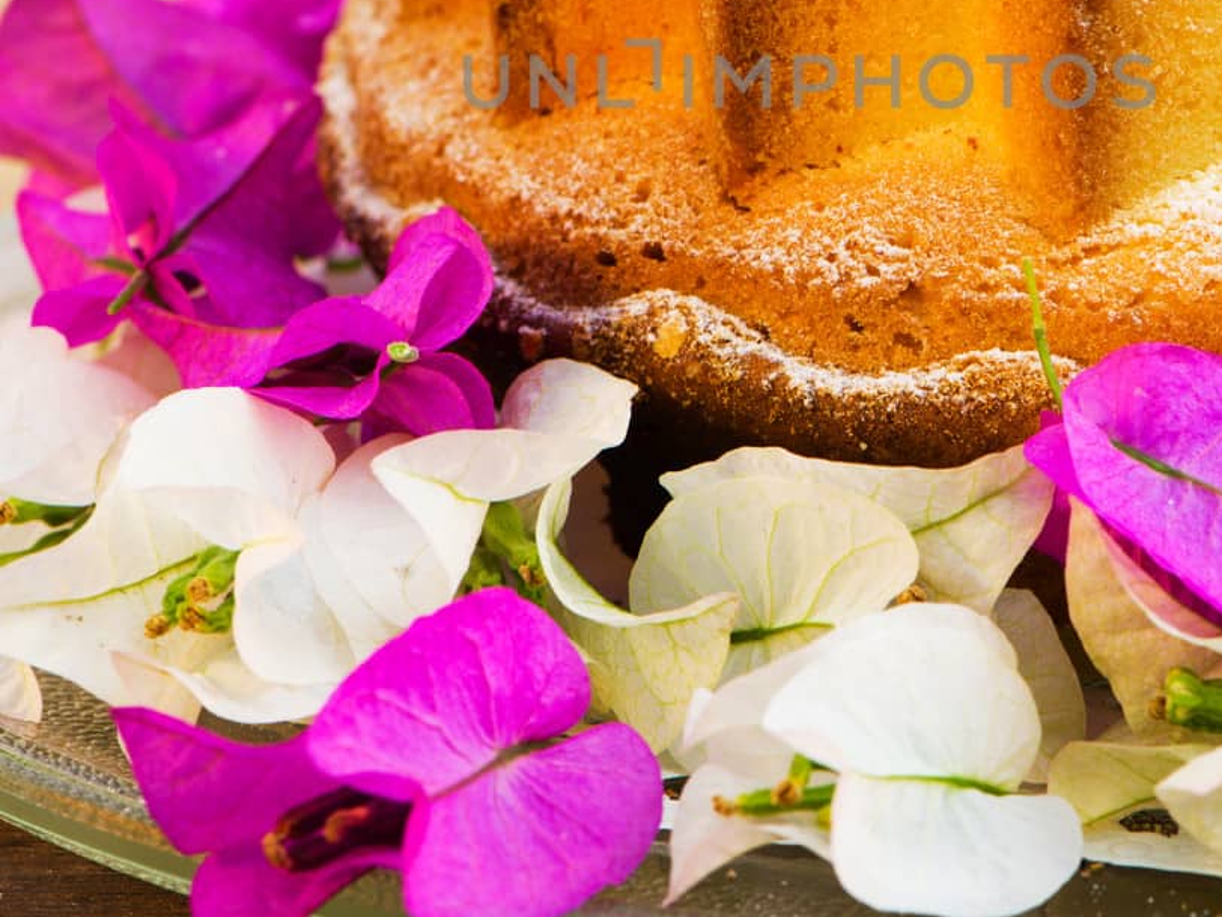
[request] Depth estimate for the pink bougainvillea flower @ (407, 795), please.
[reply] 30.8 cm
